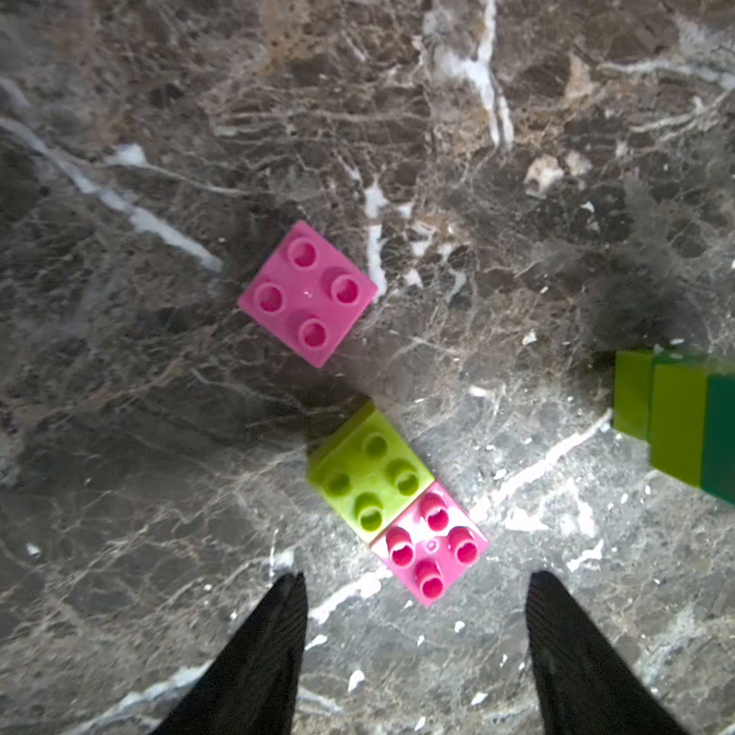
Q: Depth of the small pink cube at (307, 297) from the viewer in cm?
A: 12.8
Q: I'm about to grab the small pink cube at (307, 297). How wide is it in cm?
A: 3.2
